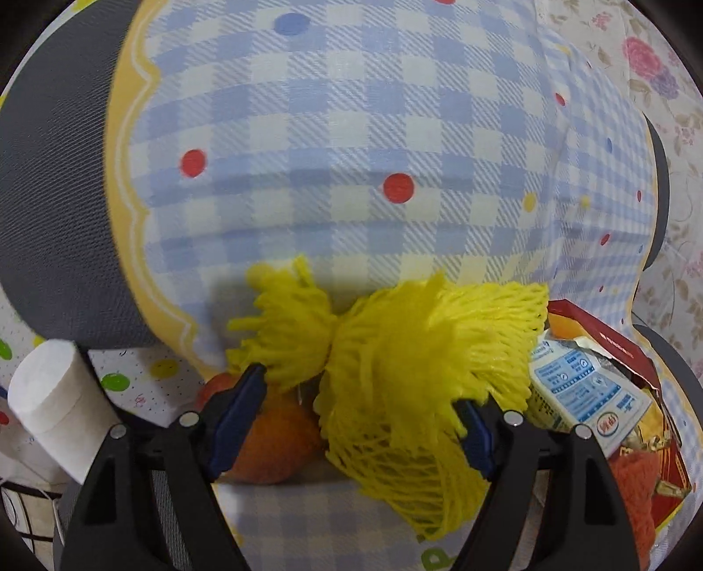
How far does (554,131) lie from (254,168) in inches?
6.37

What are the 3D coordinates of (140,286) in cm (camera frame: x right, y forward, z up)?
(-10.4, 10.4, 0.5)

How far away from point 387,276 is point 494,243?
0.192 ft

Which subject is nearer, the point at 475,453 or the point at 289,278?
the point at 475,453

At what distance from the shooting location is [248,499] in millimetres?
134

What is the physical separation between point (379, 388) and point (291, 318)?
0.047m

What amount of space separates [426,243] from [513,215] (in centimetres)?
5.2

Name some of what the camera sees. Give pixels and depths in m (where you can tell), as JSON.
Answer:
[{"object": "orange fruit", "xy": [273, 444], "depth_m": 0.133}, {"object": "yellow net bag", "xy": [396, 374]}, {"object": "white paper roll", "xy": [53, 404]}, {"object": "blue-and-white carton", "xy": [585, 395]}]

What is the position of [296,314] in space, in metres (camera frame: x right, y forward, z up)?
(-0.023, 0.115, -0.007)

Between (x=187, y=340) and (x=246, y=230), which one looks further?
(x=187, y=340)

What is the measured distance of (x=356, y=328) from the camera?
11.8cm

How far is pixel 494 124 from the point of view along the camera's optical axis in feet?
0.300

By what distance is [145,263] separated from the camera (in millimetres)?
99

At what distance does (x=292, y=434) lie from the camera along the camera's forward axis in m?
0.141

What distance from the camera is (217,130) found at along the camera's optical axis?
8.2 centimetres

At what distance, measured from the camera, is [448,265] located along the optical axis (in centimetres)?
12.3

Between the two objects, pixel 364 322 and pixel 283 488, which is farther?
pixel 283 488

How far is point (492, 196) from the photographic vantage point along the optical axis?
0.107 meters
